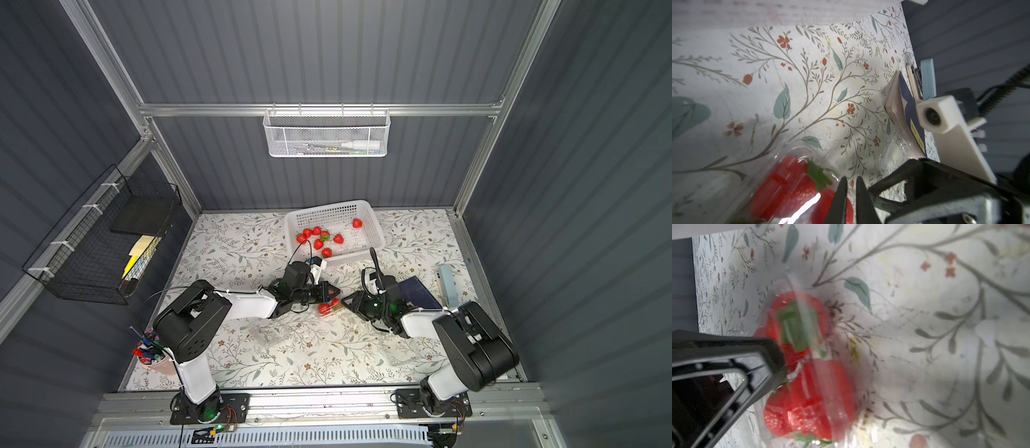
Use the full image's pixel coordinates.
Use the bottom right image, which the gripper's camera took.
Is distance camera to point (831, 270) smaller than 9 centimeters? Return a boolean.
False
Depth reading at point (929, 437)?
10.6 centimeters.
What's the as-the-crow-flies distance from point (929, 437) to point (755, 395)?
8.0 centimeters.
Estimate depth: point (831, 435).
11.5 centimeters.
Point (789, 419) and point (831, 435): distance?
2.2 centimeters.
Estimate the distance that separates point (854, 443) and point (890, 359).
5.7 centimeters.
I'd like the distance from the camera to point (789, 419).
11.5 centimeters.
